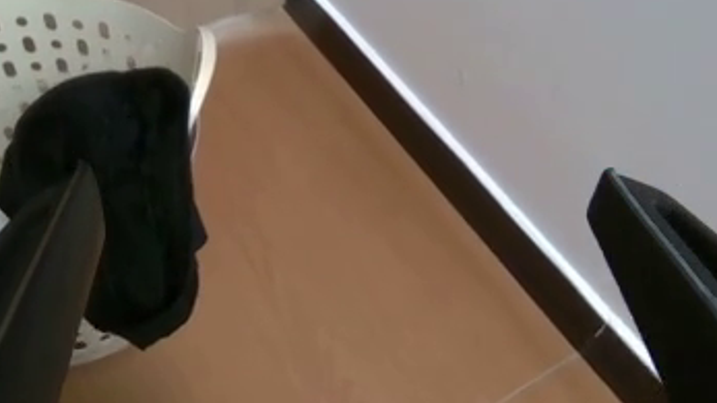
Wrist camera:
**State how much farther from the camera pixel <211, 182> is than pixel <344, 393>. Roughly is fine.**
around 176 mm

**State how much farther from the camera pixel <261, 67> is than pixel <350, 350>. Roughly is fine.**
around 315 mm

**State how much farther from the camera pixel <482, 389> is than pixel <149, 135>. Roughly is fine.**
around 305 mm

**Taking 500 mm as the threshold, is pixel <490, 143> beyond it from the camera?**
yep

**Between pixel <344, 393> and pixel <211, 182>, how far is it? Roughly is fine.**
around 389 mm

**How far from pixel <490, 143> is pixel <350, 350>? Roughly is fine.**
around 341 mm

